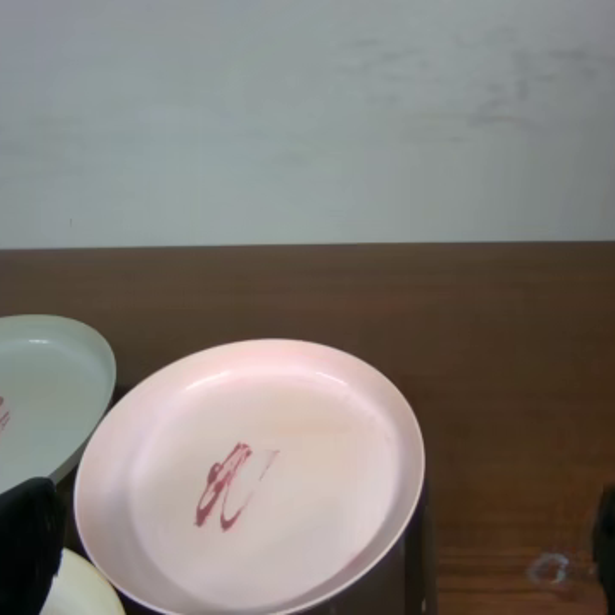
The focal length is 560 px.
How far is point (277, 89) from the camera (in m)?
0.56
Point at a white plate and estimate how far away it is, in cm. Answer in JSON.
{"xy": [251, 475], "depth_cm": 31.4}
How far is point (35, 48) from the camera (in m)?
0.56
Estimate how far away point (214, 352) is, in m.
0.38
